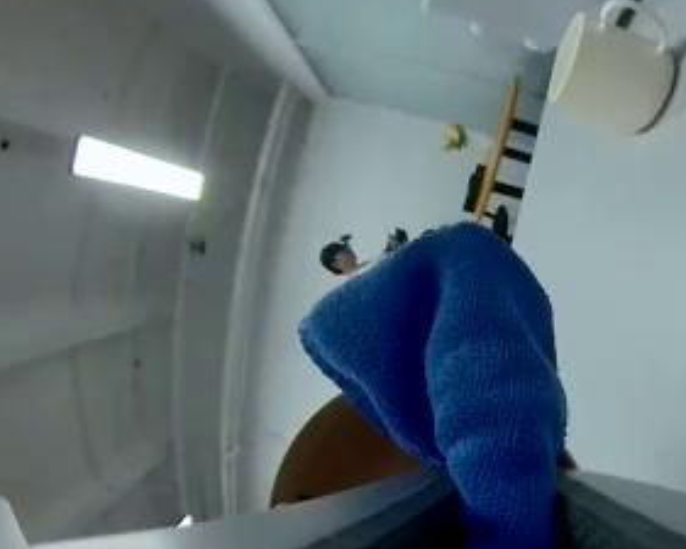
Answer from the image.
How far is the spot at (216, 501) located from the blue microfibre cloth at (452, 342), in meters? Leave out the unit. 5.05
Estimate how far from the lens the blue microfibre cloth at (452, 342) is. I need it in meters. Leave out the unit. 0.10
Is the gap between the camera and the spot at (216, 501) smaller than 10 meters? Reply YES or NO. YES.
Please determine how far apart the spot at (264, 64) and the spot at (294, 220) are. I need it in meters. Leave out the unit. 1.57
